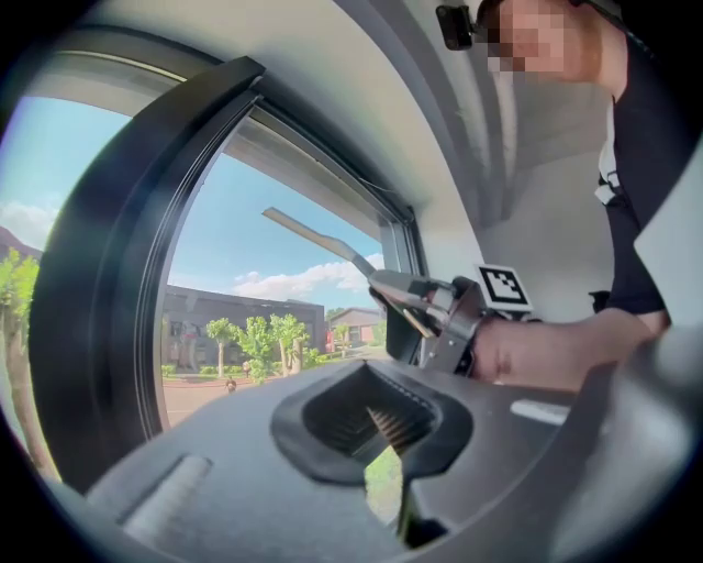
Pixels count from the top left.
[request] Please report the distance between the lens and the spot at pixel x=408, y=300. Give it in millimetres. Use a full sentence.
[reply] The depth of the spot at pixel x=408, y=300 is 181 millimetres.
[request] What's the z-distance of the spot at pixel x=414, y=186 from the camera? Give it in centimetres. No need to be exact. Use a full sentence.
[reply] From the lens, the spot at pixel x=414, y=186 is about 73 centimetres away.
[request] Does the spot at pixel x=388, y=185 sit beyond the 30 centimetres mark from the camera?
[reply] Yes
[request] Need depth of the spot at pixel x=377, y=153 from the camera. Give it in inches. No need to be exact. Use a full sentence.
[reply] From where the picture was taken, the spot at pixel x=377, y=153 is about 22 inches away.
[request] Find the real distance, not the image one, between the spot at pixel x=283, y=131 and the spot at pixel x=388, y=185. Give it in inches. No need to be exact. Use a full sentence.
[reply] The Euclidean distance from the spot at pixel x=283, y=131 to the spot at pixel x=388, y=185 measures 20 inches.
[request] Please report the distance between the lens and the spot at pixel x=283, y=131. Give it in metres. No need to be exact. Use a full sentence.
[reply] The range from the camera to the spot at pixel x=283, y=131 is 0.36 metres.
